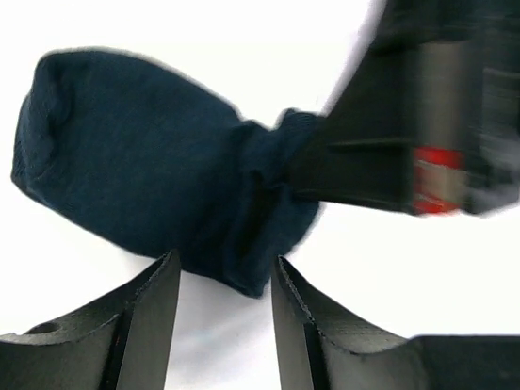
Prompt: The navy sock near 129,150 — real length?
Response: 13.9 centimeters

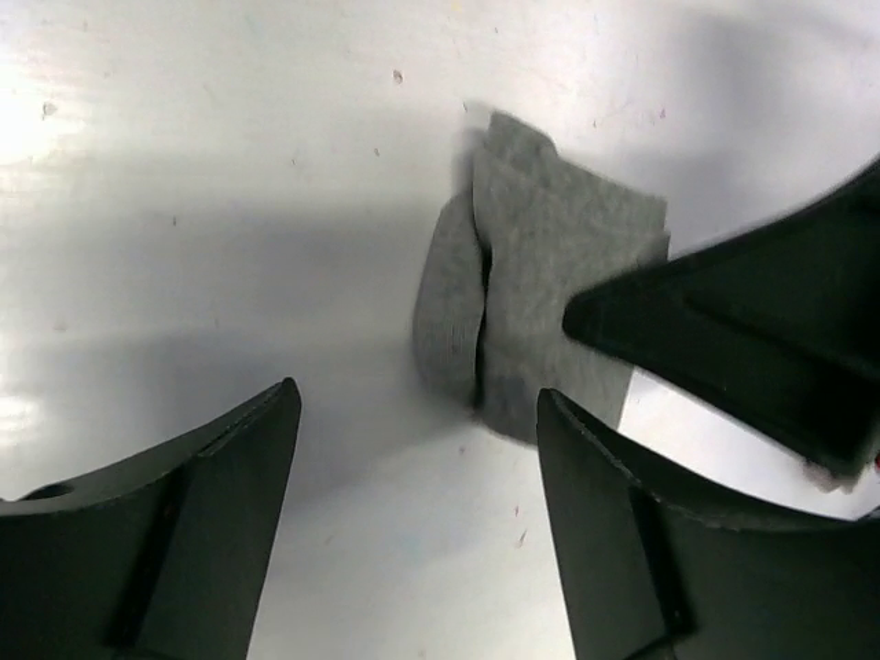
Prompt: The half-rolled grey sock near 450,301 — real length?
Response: 6.6 centimeters

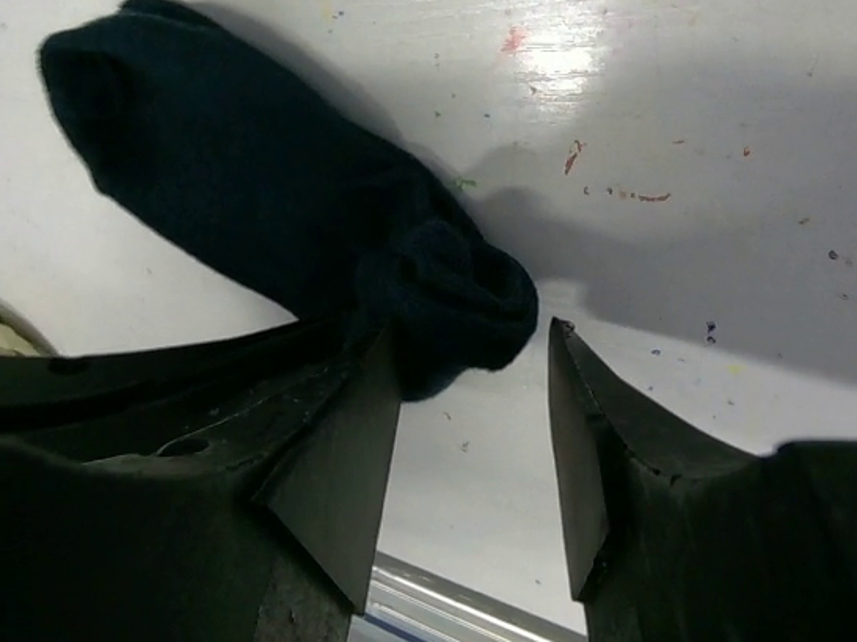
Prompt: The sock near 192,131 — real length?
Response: 13.7 centimeters

